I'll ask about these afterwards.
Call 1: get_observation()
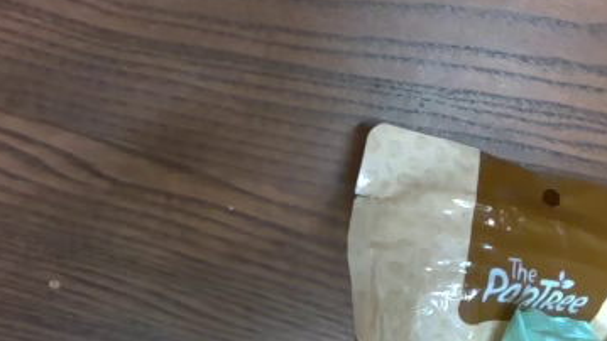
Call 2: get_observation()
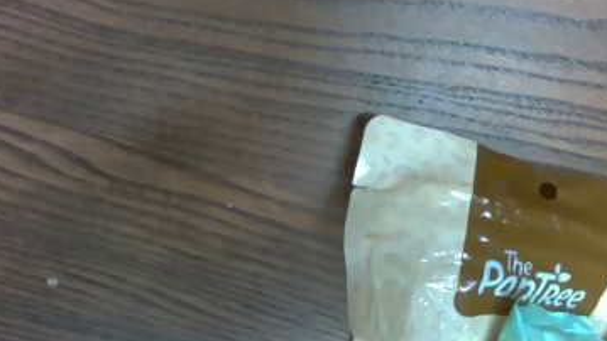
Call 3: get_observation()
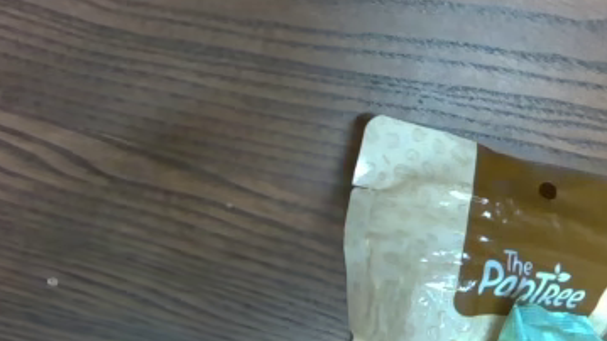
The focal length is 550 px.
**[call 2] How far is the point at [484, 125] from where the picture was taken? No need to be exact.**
0.22 m

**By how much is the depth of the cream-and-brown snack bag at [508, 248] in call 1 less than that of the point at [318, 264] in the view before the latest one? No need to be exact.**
0.04 m

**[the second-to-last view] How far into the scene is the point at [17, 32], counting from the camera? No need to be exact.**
0.22 m

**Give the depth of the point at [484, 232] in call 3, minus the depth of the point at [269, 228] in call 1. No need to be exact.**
-0.04 m

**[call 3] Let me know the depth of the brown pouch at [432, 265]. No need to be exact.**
0.19 m

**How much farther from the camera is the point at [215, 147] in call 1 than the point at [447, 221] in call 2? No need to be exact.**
0.03 m

